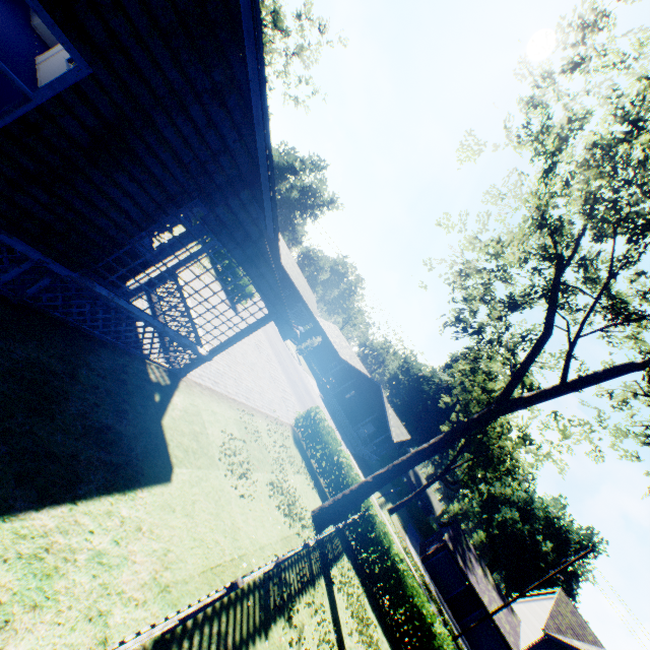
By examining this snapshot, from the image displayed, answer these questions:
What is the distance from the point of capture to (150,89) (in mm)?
4371

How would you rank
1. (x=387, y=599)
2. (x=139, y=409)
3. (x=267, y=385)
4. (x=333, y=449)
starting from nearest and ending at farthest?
(x=139, y=409) → (x=387, y=599) → (x=333, y=449) → (x=267, y=385)

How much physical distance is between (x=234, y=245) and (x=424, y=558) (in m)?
41.7

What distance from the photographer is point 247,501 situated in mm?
8969

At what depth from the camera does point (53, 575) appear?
387cm

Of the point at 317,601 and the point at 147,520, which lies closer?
the point at 147,520

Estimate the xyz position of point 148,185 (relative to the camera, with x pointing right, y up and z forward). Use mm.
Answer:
(-2846, 2256, 5250)

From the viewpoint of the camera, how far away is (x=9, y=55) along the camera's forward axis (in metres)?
8.95

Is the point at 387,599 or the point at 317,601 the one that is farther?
the point at 387,599

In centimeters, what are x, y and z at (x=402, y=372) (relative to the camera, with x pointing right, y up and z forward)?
(1444, -878, 6041)

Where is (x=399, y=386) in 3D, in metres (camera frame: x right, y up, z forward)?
(15.19, -12.50, 66.12)

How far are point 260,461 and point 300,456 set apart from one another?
5.22 m

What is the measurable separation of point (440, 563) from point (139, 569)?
4023cm

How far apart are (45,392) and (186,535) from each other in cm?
359

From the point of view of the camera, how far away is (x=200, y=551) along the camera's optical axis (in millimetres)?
6266

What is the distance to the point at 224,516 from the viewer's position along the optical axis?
25.0ft

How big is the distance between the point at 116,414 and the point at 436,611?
101ft

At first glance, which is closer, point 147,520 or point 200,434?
point 147,520

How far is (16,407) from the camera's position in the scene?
4.62 metres

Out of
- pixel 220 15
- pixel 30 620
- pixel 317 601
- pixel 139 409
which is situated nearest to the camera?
pixel 30 620

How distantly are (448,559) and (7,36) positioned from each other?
47.9 meters

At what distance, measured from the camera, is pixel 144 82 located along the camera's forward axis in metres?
4.29

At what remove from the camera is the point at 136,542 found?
512 centimetres
